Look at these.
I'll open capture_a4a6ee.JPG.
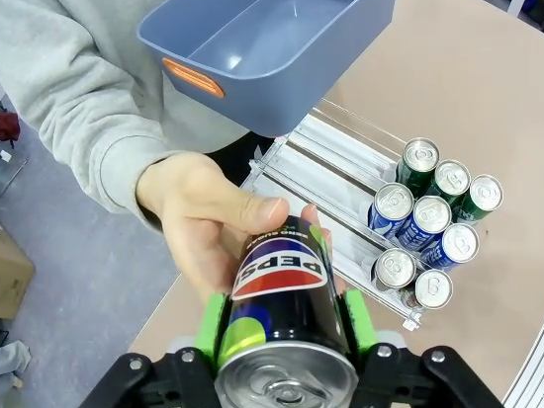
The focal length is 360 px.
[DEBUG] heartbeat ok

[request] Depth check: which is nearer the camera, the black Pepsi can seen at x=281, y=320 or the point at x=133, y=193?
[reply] The black Pepsi can seen at x=281, y=320
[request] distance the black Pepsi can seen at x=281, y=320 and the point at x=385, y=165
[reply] Approx. 53.3 centimeters
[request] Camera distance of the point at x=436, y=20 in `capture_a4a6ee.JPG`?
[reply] Approx. 68.0 centimeters
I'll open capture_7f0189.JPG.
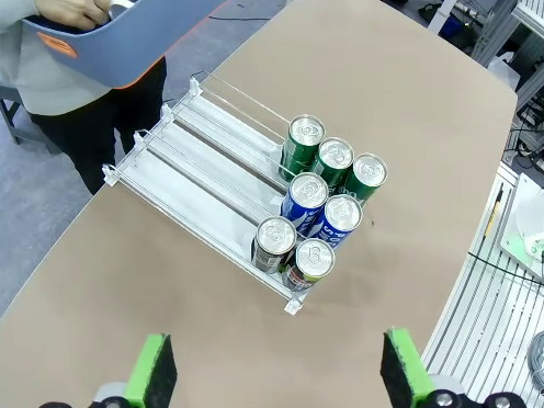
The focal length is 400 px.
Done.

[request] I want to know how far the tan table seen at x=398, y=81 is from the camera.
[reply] Approx. 80.1 centimeters
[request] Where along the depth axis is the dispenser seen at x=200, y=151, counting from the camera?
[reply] Approx. 66.4 centimeters
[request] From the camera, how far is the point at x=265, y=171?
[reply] Approx. 66.5 centimeters
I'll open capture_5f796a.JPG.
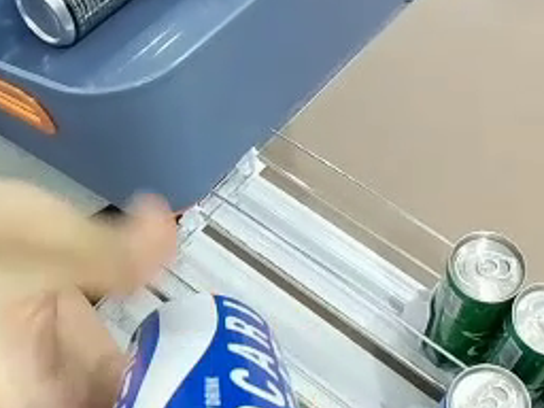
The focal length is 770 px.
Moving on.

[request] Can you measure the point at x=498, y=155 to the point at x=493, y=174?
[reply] Approx. 2.3 centimeters
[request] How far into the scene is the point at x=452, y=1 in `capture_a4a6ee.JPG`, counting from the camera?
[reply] Approx. 69.2 centimeters
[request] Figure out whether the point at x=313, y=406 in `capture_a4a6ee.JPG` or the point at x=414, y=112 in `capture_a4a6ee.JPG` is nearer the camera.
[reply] The point at x=313, y=406 in `capture_a4a6ee.JPG`
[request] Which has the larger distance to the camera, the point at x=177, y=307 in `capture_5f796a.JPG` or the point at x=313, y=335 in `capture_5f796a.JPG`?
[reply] The point at x=313, y=335 in `capture_5f796a.JPG`
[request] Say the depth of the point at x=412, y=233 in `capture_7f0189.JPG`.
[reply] Approx. 66.6 centimeters
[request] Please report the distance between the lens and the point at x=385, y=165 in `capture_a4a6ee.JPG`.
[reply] Approx. 59.6 centimeters
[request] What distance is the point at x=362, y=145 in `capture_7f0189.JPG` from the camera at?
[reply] Approx. 72.1 centimeters
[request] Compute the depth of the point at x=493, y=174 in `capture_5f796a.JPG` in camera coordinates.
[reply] Approx. 69.1 centimeters
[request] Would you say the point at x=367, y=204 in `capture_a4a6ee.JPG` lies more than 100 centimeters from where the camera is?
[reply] No
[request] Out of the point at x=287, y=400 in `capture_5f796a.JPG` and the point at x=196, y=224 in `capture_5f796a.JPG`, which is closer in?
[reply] The point at x=287, y=400 in `capture_5f796a.JPG`
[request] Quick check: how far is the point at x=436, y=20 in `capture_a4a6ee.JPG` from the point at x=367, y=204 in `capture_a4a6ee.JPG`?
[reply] Approx. 48.2 centimeters
